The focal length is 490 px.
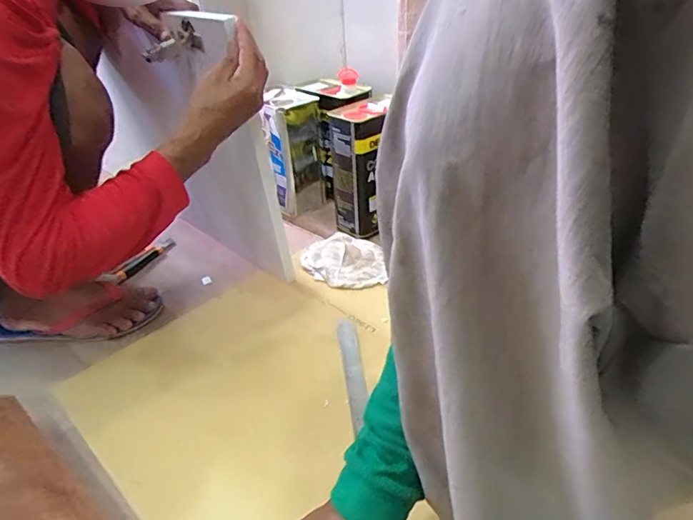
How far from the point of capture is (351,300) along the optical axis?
0.82m

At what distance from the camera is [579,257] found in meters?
0.13

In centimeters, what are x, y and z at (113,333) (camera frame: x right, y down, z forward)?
(-36.7, 11.5, 77.5)

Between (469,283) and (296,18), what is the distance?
5.246 ft

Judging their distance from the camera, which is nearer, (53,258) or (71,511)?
(71,511)

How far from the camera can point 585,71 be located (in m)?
0.13

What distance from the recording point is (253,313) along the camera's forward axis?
32.56 inches

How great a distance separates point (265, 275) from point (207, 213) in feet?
0.59

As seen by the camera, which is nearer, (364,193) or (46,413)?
(46,413)

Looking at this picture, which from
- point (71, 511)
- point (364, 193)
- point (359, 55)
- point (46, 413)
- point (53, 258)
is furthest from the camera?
point (359, 55)

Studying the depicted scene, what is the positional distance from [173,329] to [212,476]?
28.3cm

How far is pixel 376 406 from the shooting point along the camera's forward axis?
0.39 meters

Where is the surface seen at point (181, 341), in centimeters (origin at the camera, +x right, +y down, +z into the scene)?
(-25.9, 12.9, 77.6)

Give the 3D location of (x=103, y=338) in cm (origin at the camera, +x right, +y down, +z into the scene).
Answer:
(-38.1, 12.3, 77.4)

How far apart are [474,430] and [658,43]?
15.3cm

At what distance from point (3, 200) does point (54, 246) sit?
73 millimetres

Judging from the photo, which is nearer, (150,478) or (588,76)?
(588,76)

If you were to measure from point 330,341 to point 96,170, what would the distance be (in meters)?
0.40

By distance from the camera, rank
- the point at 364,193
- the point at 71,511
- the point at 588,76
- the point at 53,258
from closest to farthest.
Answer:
the point at 588,76 → the point at 71,511 → the point at 53,258 → the point at 364,193

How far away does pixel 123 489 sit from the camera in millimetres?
564

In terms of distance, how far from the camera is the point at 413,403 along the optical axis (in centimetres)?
27.7

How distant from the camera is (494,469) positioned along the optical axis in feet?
0.70

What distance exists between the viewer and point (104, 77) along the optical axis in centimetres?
101.7
